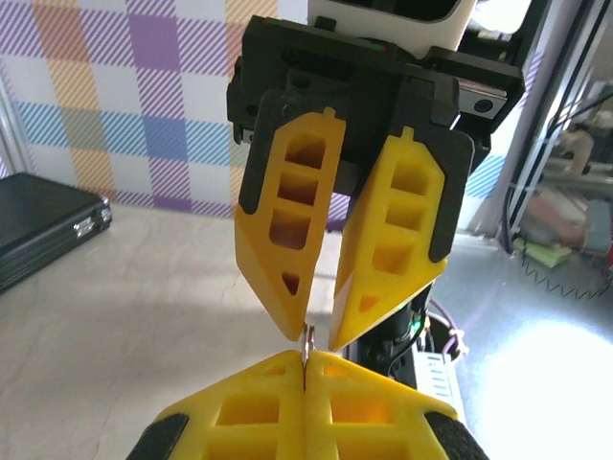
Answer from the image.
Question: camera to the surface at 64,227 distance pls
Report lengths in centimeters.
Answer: roughly 58.2 centimeters

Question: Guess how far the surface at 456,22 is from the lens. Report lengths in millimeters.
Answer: roughly 118 millimeters

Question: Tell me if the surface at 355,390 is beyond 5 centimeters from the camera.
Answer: yes

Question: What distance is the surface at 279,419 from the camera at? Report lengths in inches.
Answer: roughly 2.5 inches

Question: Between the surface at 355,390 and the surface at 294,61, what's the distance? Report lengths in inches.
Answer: roughly 3.9 inches

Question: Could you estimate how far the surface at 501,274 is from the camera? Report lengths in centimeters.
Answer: roughly 65.2 centimeters

